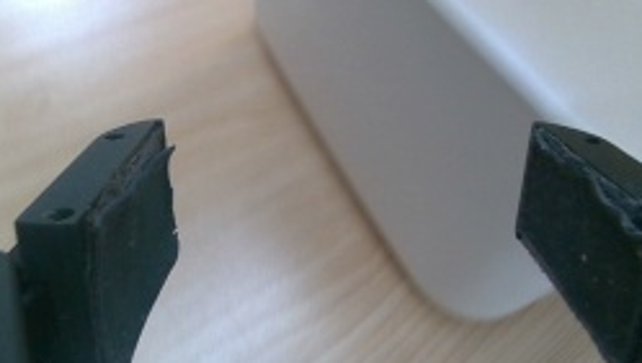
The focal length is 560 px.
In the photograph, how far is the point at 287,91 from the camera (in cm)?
33.8

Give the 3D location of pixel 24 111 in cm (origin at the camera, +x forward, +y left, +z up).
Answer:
(29.8, 16.0, 3.8)

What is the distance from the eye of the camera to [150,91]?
321mm

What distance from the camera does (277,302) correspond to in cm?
26.7

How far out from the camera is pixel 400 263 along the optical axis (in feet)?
0.925

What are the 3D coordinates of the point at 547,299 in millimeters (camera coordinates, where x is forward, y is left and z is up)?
(293, -118, -61)

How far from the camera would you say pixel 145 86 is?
12.66 inches

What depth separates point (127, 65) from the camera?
32.8 centimetres

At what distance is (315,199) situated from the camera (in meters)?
0.301

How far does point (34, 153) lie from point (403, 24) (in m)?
0.199

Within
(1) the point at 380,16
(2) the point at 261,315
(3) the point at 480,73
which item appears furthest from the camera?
(2) the point at 261,315

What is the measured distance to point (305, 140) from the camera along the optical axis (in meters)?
0.321

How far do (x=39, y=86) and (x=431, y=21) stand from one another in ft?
0.742

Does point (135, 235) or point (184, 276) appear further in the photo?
point (184, 276)

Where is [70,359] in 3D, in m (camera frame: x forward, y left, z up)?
(0.077, 0.034, -0.024)

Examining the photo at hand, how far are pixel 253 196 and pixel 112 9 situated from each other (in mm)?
163

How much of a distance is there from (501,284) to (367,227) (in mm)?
83

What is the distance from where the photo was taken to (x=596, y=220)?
0.086 meters

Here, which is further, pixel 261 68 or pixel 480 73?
pixel 261 68

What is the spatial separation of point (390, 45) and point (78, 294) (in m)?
0.177

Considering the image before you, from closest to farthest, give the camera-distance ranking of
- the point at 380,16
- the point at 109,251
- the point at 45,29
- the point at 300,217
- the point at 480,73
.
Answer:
the point at 109,251, the point at 480,73, the point at 380,16, the point at 300,217, the point at 45,29

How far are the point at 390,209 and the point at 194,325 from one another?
0.347 feet

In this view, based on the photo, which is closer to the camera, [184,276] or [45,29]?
[184,276]
